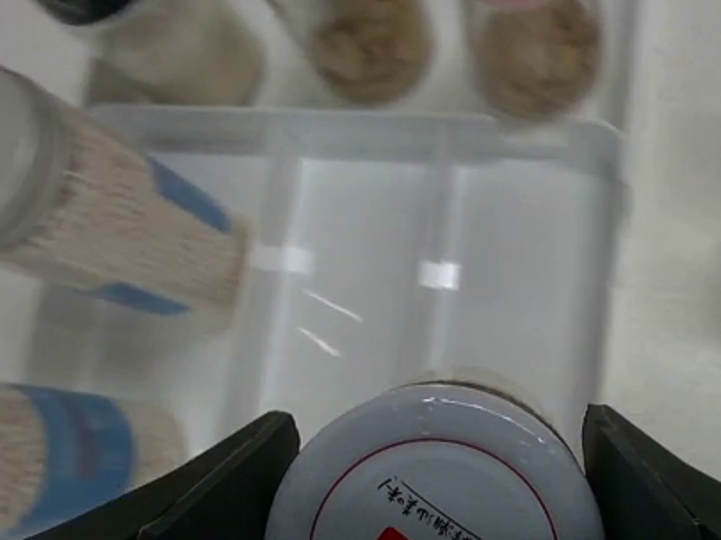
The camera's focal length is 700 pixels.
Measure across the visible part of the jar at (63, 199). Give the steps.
Actual size ≈ 5.5 cm
Edge pixels: (41, 276), (88, 117)
Size in the image = √((88 − 41)² + (276 − 117)²) = 166 px
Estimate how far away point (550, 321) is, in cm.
31.3
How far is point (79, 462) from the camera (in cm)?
26.5
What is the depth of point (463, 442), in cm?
12.5
